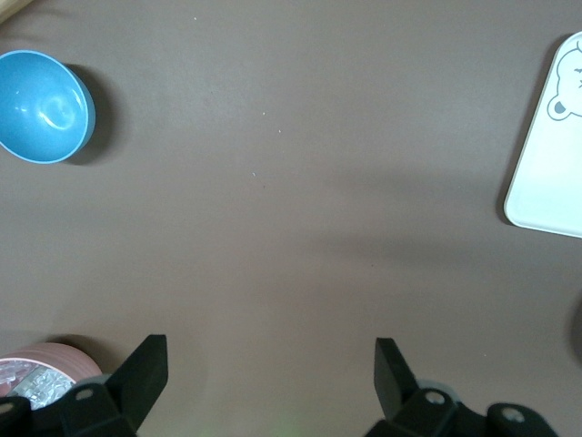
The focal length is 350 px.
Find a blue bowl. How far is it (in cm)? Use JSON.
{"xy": [41, 104], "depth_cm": 47.4}
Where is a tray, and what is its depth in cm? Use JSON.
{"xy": [546, 174], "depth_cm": 50.8}
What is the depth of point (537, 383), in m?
0.60
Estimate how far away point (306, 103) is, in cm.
48.8
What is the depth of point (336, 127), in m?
0.50
